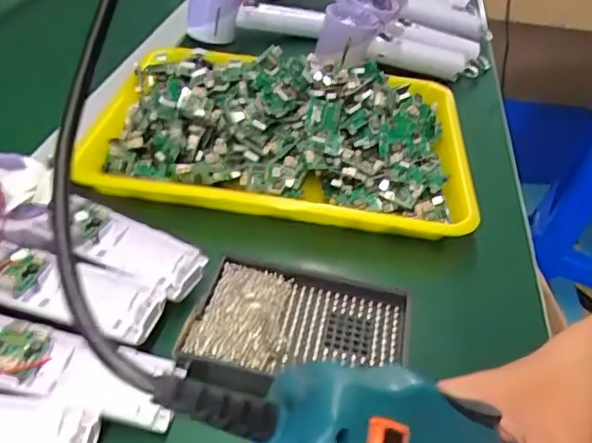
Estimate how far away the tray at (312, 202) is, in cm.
50.7
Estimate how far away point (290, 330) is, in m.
0.340
